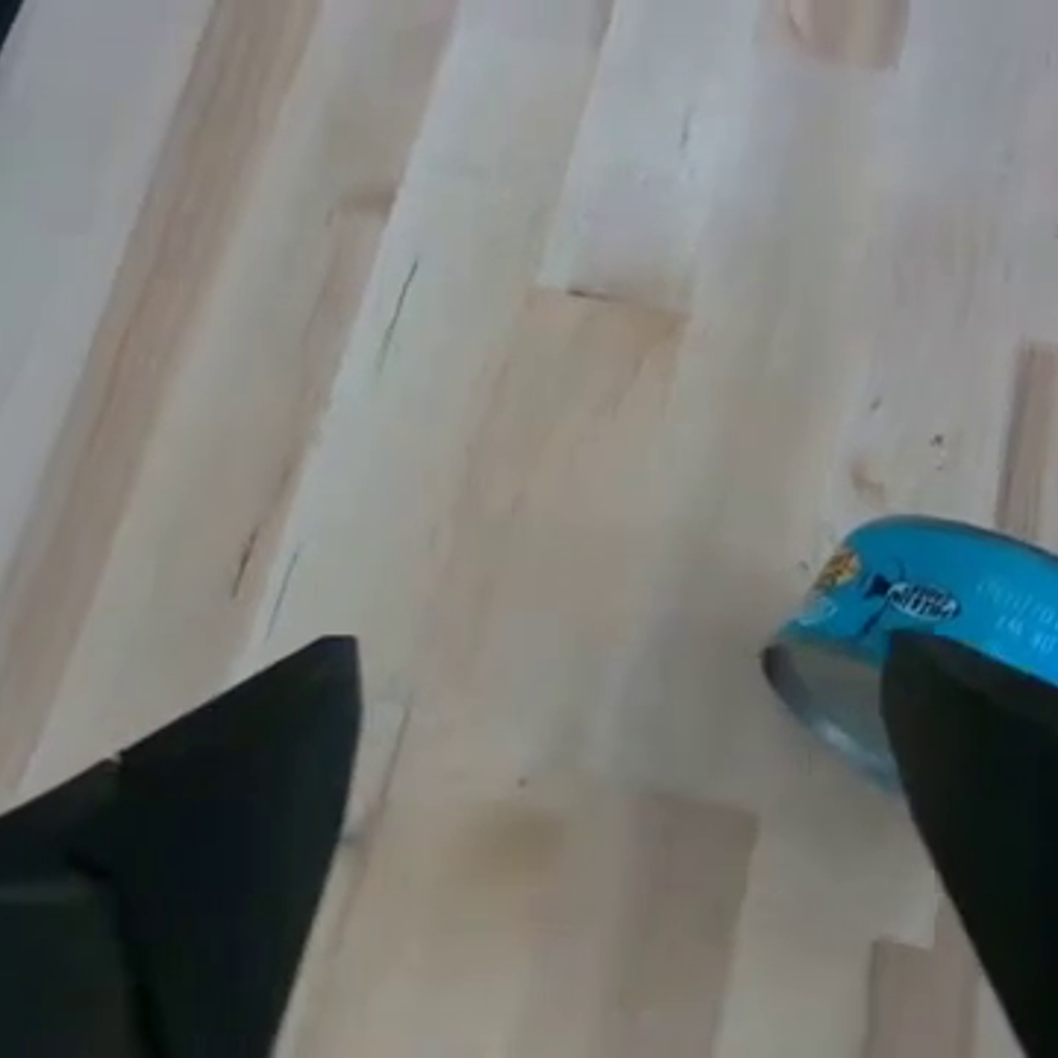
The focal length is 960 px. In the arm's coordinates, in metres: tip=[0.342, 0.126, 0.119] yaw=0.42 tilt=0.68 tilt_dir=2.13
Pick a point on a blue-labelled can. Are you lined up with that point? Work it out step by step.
Blue-labelled can: pixel (933, 574)
Where the gripper would land, going straight down: (655, 760)
Offset right in the image ≈ 0.049 m
Offset up in the image ≈ 0.026 m
Image right, in the arm's axes = (cos(yaw), sin(yaw)) = (cos(0.42), sin(0.42)) = (0.913, 0.408)
Image up, in the arm's axes = (-sin(yaw), cos(yaw)) = (-0.408, 0.913)
Move = offset right × image right + offset up × image up = 0.049 × (0.913, 0.408) + 0.026 × (-0.408, 0.913) = (0.034, 0.044) m
Goal = tip + move = (0.342, 0.126) + (0.034, 0.044) = (0.376, 0.170) m
Length of the move = √(0.034² + 0.044²) = 0.056 m
Lined up (within 0.02 m)? 0.056 ≥ 0.02, so no
